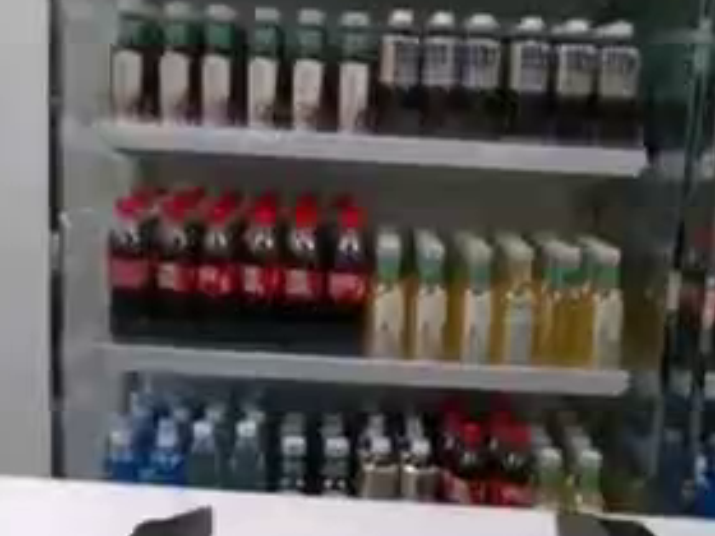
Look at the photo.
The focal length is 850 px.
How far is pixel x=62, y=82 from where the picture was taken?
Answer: around 1.25 metres
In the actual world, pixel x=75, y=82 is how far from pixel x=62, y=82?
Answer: around 0.04 metres
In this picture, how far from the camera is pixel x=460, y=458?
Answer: around 1.40 metres
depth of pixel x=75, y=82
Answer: around 1.29 metres
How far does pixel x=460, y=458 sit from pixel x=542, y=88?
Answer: around 0.63 metres
